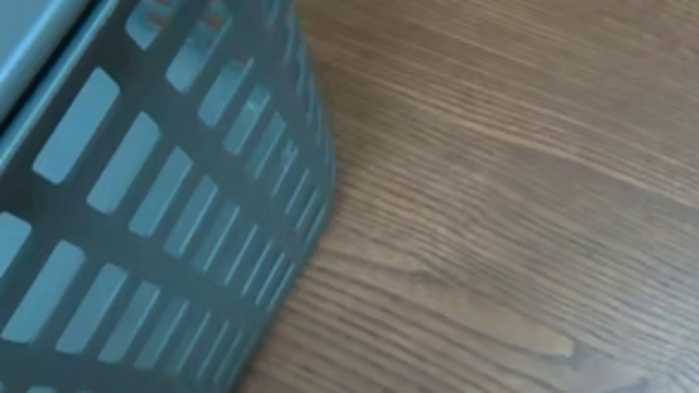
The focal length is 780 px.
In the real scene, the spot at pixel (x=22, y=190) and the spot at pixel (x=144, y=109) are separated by 4.3 centimeters, point to point.
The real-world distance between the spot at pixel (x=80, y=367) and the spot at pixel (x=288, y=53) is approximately 12.9 centimeters.
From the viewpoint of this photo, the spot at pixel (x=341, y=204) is 42.3 centimeters away.
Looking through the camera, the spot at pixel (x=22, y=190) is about 19.1 centimeters away.
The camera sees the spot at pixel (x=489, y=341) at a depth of 38.0 centimeters.
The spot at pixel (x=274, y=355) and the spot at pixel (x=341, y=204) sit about 8.6 centimeters from each other.
